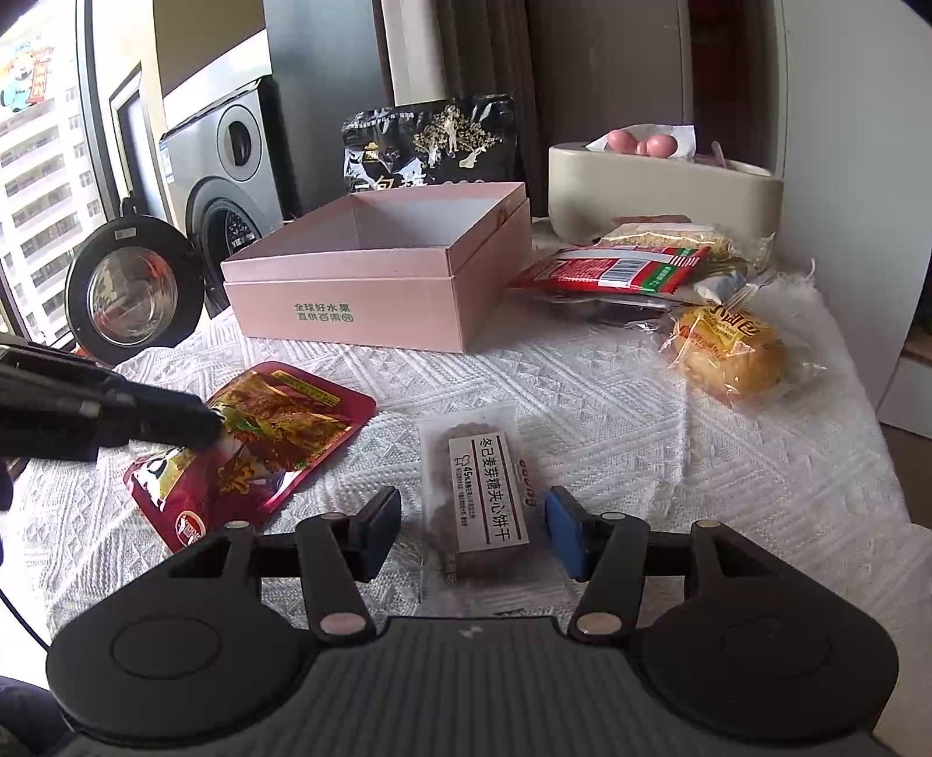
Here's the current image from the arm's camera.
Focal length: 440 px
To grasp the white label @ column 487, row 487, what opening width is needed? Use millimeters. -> It's about 24 millimeters across.
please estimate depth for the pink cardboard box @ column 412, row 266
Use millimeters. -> About 236 millimeters.
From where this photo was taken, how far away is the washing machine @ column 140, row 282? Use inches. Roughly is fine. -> Somewhere near 39 inches.
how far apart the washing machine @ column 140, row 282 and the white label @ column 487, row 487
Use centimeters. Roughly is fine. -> Best guess: 137 centimeters.
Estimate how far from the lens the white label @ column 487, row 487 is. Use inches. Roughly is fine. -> 6 inches, roughly.
